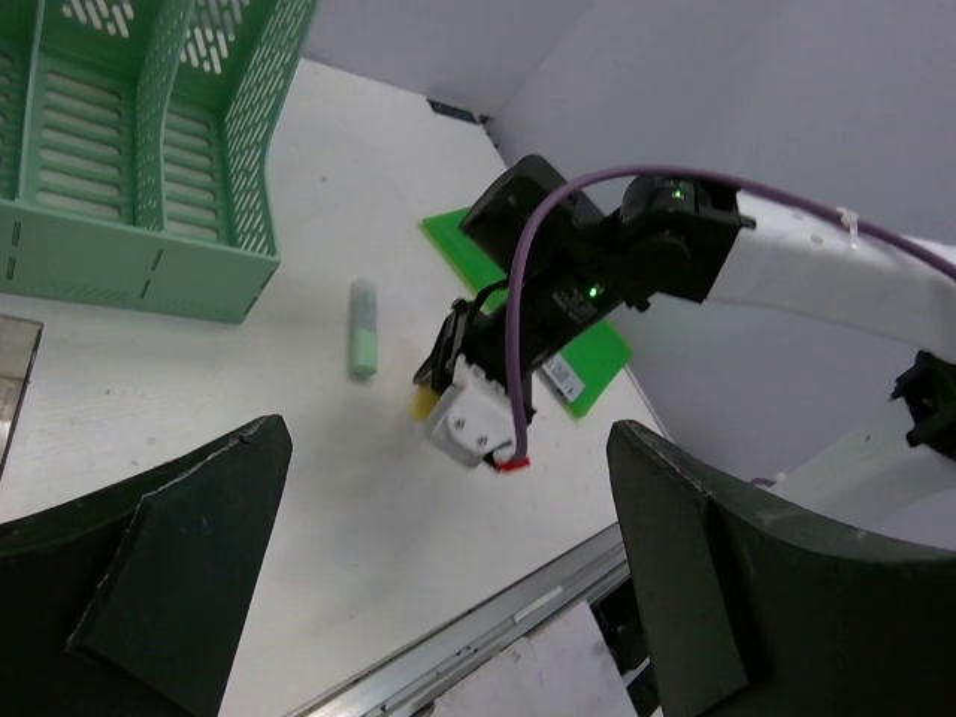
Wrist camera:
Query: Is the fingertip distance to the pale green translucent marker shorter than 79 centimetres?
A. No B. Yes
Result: B.
